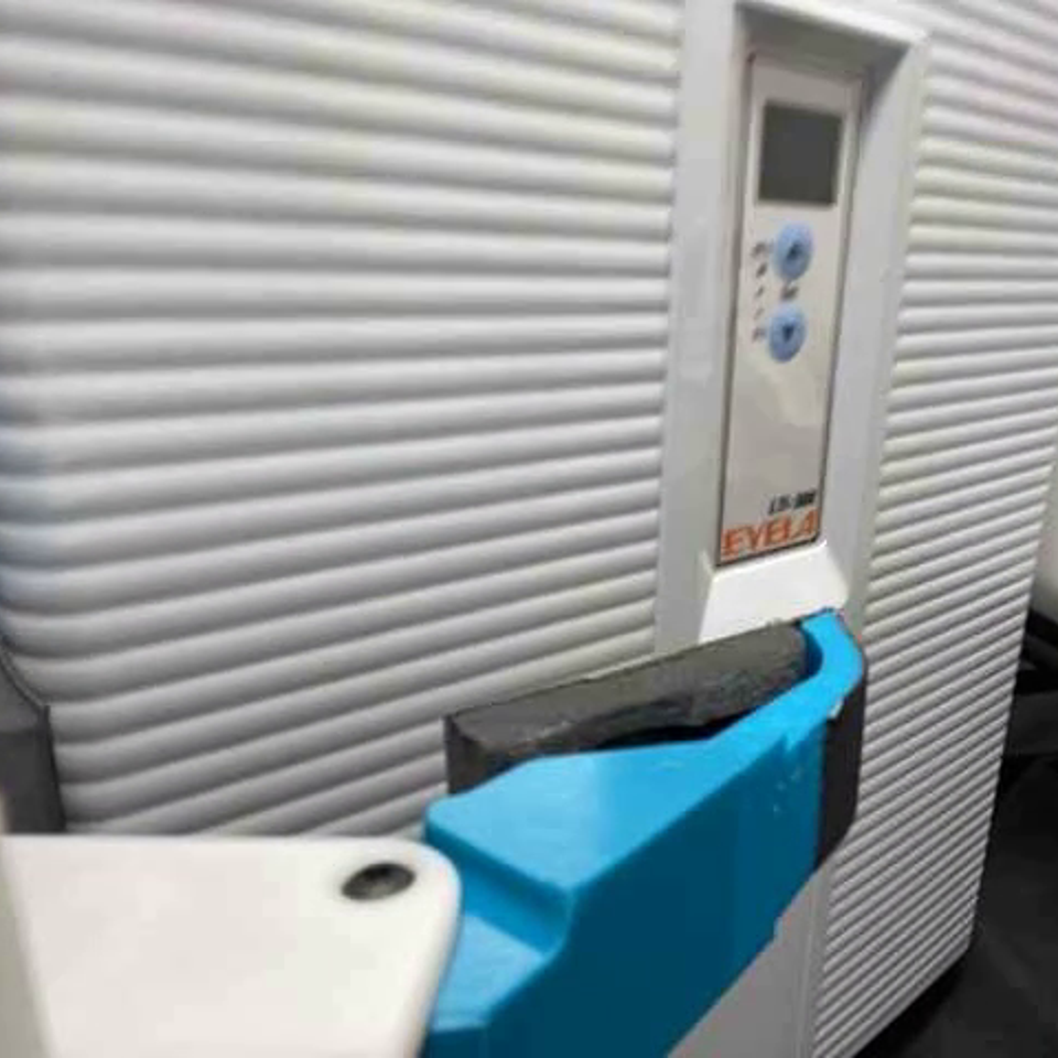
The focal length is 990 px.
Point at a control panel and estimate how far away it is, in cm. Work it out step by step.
Pixel: (787, 329)
Edges: (768, 551), (805, 70)
Apparent size = sqrt((805 - 768)^2 + (551 - 70)^2) = 482 px
Real size ≈ 11.3 cm
Distance = focal length * real size / apparent size = 990 * 11.3 / 482 = 23.2 cm
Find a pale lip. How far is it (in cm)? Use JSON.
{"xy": [774, 591], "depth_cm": 25.9}
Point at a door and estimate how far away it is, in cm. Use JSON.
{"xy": [375, 417], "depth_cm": 17.6}
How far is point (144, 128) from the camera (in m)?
0.144
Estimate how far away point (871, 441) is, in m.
0.267
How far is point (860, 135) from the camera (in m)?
0.239
